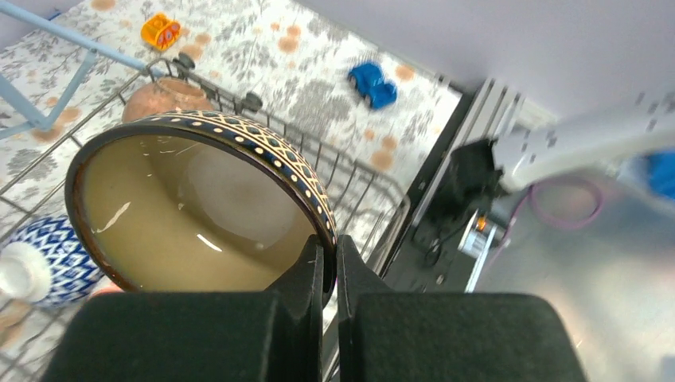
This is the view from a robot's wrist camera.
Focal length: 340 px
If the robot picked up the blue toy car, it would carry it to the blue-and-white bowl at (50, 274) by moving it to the left in the frame.
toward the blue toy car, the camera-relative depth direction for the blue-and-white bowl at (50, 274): farther
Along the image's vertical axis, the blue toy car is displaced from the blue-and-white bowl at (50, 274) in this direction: up.
